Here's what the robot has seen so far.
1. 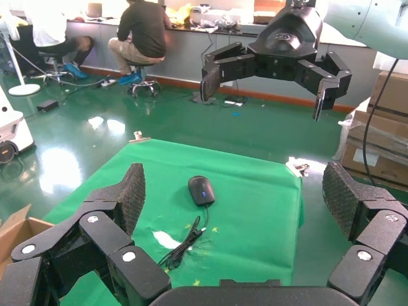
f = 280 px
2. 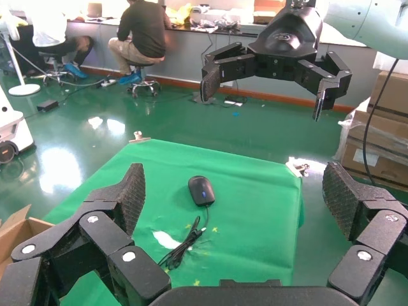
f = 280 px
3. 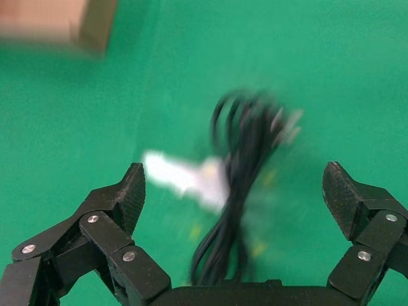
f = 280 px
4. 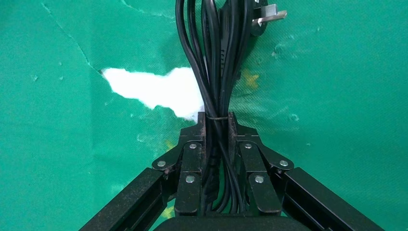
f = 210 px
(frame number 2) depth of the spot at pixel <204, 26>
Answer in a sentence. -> The spot at pixel <204, 26> appears at a camera distance of 3.0m.
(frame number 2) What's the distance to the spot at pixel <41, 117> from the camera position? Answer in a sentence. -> The distance between the lens and the spot at pixel <41, 117> is 2.7m.
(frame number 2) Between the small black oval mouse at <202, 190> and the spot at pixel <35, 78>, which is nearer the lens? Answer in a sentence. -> Out of the spot at pixel <35, 78> and the small black oval mouse at <202, 190>, closest to the camera is the small black oval mouse at <202, 190>.
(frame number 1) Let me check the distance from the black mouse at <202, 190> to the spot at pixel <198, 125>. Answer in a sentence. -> The actual distance between the black mouse at <202, 190> and the spot at pixel <198, 125> is close to 1.9m.
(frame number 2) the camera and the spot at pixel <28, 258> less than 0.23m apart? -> Yes.
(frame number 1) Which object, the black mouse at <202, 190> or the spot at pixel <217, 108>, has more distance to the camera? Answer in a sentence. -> Of the black mouse at <202, 190> and the spot at pixel <217, 108>, the one farther from the camera is the spot at pixel <217, 108>.
